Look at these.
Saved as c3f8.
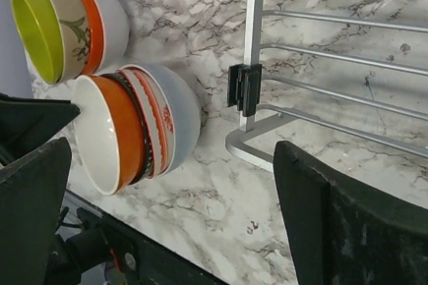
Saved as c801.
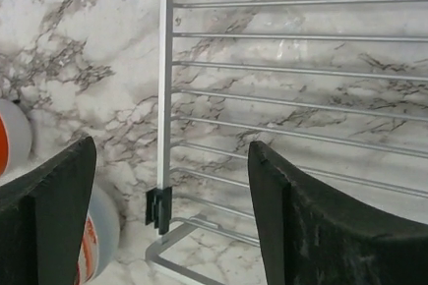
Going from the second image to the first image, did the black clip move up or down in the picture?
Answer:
Up
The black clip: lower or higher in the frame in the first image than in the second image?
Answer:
Higher
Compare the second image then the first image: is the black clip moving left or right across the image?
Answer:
Right
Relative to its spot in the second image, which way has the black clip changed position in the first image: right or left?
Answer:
Right
